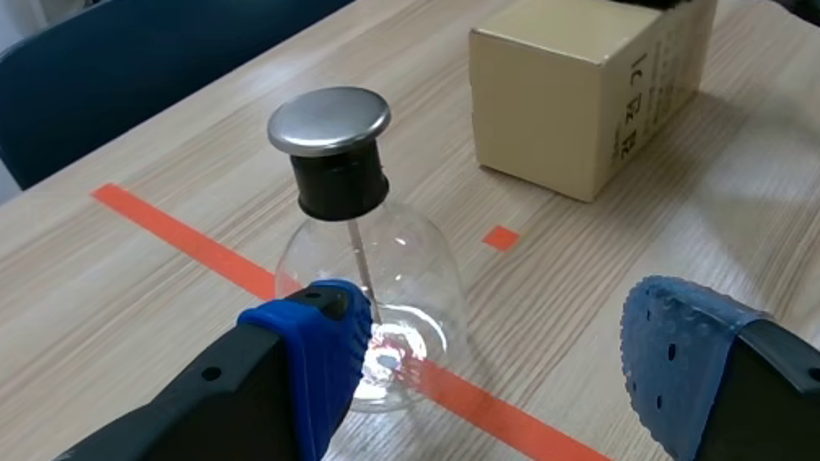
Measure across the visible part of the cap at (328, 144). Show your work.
Physical size: about 5.4 cm
Edge pixels: (328, 88), (328, 219)
Size in the image = 219 - 88 = 131 px
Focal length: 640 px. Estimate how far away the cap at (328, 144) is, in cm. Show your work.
Depth = focal length * physical size / size in the image = 640 * 5.4 / 131 = 26.4 cm
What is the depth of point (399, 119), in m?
0.540
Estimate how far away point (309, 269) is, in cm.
28.9
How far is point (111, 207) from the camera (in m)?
0.498
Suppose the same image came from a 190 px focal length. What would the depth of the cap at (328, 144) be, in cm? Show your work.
Depth = focal length * physical size / size in the image = 190 * 5.4 / 131 = 7.8 cm
